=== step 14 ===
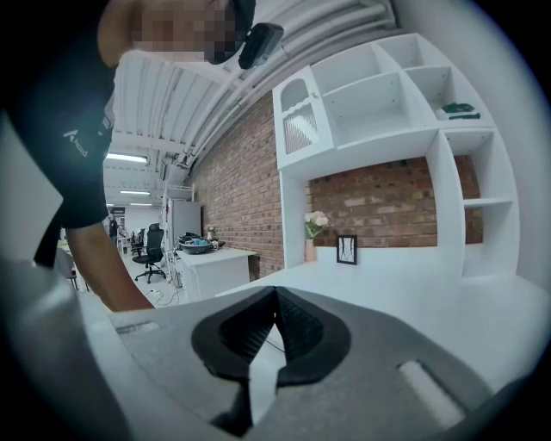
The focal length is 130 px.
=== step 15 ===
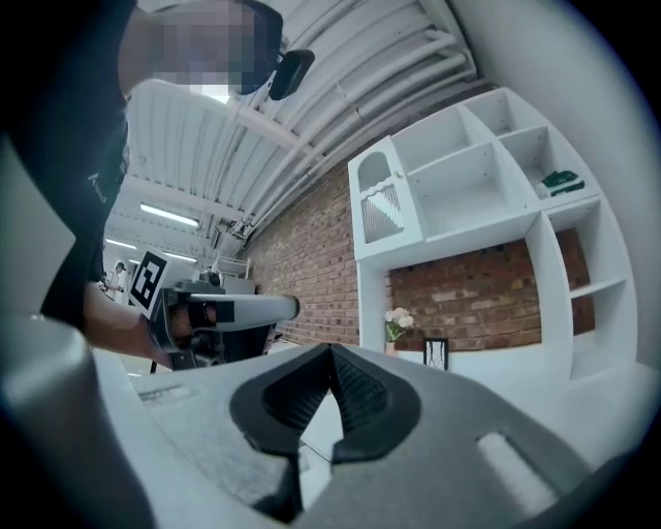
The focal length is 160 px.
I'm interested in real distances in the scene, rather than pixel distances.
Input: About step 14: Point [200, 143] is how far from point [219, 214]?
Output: 140.5 cm.
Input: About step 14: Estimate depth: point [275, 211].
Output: 114.3 cm.
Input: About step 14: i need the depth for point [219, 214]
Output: 188.8 cm.
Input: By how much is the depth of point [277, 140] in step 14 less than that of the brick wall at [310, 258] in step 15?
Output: 90.0 cm.
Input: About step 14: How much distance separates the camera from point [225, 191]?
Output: 177.3 cm.
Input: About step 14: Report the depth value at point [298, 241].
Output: 74.8 cm.
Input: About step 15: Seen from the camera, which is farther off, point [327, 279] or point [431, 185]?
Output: Point [327, 279].
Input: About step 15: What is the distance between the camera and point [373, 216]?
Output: 70.3 cm.
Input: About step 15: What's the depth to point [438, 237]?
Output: 48.4 cm.
